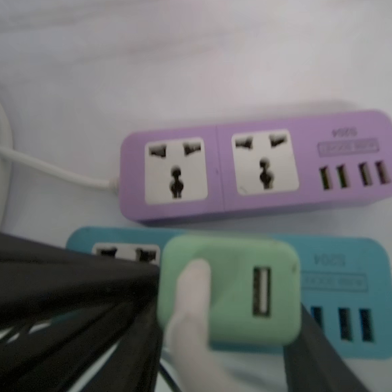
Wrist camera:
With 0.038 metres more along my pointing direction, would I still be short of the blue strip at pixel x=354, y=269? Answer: no
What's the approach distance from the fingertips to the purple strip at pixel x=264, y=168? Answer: Along where the gripper points, the separation between its tips and the purple strip at pixel x=264, y=168 is 0.06 metres.
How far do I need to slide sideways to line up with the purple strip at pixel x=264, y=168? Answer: To be in line with the purple strip at pixel x=264, y=168, the fingertips should slide 0.03 metres right.
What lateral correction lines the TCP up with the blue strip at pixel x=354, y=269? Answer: To line the gripper up with the blue strip at pixel x=354, y=269, it needs to move 0.07 metres right.
